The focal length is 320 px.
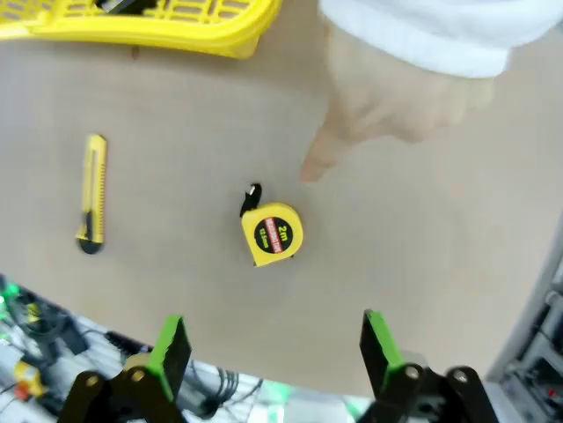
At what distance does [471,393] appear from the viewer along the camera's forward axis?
0.264ft

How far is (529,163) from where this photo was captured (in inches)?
11.10

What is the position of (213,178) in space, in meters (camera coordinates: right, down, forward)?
(-0.067, -0.047, 0.348)

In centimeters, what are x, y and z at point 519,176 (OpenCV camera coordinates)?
(28.1, -5.1, 28.9)

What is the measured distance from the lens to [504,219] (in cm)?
30.6

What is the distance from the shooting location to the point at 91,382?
0.079 m

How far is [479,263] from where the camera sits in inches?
12.80

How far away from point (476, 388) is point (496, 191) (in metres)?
0.298

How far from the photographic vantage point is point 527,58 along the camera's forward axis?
0.811ft

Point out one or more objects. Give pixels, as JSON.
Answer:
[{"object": "utility knife", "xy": [91, 191]}, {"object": "table", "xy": [422, 264]}, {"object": "tape measure", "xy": [273, 233]}]

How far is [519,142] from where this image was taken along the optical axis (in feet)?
0.916

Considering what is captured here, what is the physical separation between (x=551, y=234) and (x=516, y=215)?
68 mm

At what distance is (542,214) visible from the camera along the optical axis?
0.958ft
